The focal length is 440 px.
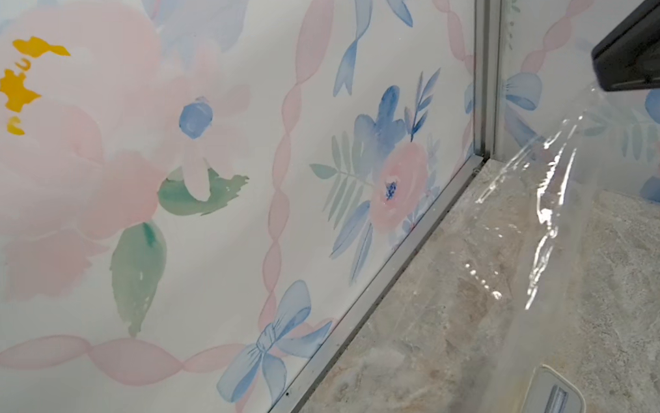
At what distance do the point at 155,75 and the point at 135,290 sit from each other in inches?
6.24

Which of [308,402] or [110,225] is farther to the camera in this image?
[308,402]

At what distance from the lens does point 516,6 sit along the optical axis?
2.094 feet

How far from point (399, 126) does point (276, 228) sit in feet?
0.77

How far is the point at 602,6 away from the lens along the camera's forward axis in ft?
1.87

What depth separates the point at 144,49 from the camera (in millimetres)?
300

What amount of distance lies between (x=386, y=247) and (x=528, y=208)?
217 millimetres

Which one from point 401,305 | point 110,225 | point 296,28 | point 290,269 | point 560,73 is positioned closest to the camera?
point 110,225

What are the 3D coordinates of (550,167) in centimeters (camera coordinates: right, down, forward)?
(35.5, -5.9, 70.7)

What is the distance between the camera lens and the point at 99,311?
33.0 centimetres

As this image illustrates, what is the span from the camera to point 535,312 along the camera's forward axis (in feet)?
1.76

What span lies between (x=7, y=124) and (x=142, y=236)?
0.391 feet

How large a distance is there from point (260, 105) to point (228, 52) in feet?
0.18

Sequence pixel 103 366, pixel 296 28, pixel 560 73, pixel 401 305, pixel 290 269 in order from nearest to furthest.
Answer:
pixel 103 366
pixel 296 28
pixel 290 269
pixel 401 305
pixel 560 73

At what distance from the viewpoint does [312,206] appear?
49.1cm

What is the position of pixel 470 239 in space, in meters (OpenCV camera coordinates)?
(0.203, 0.044, 0.636)

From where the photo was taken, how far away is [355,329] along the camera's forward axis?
22.75 inches

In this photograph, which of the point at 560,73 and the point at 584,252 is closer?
the point at 584,252

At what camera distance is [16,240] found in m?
0.27

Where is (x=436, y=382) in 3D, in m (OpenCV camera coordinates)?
(0.119, 0.185, 0.501)

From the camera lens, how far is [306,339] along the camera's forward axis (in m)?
0.55

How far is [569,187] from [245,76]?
0.53m

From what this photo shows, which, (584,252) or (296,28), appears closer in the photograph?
(296,28)
